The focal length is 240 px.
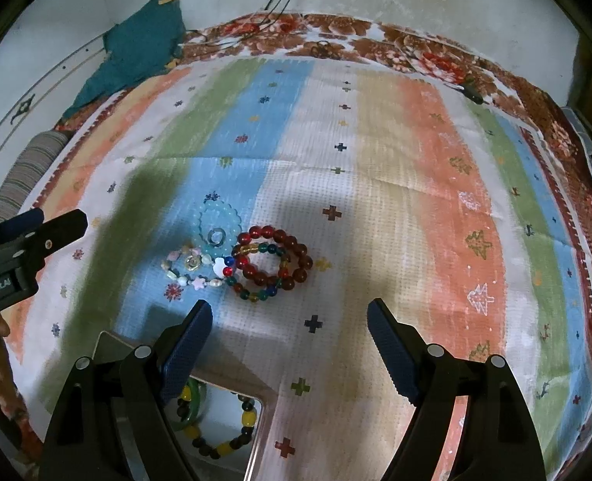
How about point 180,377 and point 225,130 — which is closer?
point 180,377

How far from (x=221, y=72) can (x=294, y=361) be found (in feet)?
1.94

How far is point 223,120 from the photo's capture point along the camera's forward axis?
343mm

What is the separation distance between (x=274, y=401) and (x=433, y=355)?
0.15 metres

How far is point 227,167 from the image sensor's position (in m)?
0.29

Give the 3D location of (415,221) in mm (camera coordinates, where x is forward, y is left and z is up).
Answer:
(241, -133, 21)

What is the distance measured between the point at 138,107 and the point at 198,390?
58.2cm

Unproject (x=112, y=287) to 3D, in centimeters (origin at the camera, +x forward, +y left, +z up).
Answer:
(20.9, 21.0, -5.3)

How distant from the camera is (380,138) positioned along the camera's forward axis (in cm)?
30.8

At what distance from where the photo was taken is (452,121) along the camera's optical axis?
35.1 cm

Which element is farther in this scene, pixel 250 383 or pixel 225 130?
pixel 225 130

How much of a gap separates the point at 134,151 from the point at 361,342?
1.429ft

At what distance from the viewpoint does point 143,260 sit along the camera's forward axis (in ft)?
0.75

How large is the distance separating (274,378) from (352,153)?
27.4 cm

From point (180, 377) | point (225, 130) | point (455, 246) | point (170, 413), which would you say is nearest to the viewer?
point (180, 377)

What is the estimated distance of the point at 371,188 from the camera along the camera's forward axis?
0.26 m

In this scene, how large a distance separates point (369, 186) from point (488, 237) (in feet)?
0.57

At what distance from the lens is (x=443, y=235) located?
23.4cm

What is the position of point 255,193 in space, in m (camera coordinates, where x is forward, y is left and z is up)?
(0.263, 0.046, 0.053)

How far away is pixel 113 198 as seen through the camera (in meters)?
0.27

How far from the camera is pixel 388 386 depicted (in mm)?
166

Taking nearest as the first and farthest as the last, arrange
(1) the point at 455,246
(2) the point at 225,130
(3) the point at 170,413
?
(3) the point at 170,413, (1) the point at 455,246, (2) the point at 225,130

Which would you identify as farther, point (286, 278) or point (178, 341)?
point (286, 278)
